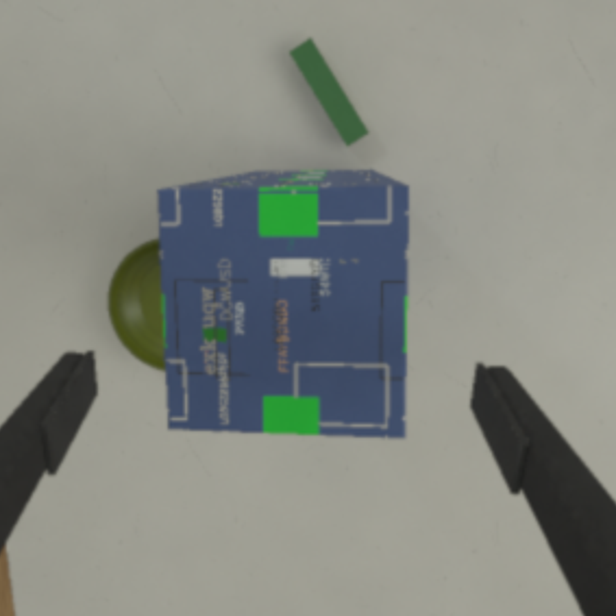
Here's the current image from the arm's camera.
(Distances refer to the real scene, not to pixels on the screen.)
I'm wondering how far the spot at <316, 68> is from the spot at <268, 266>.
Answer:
21 centimetres
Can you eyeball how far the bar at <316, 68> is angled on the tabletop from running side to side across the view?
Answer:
58°
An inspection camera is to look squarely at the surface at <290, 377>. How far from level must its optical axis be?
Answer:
90°
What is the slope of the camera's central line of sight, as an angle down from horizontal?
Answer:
76°
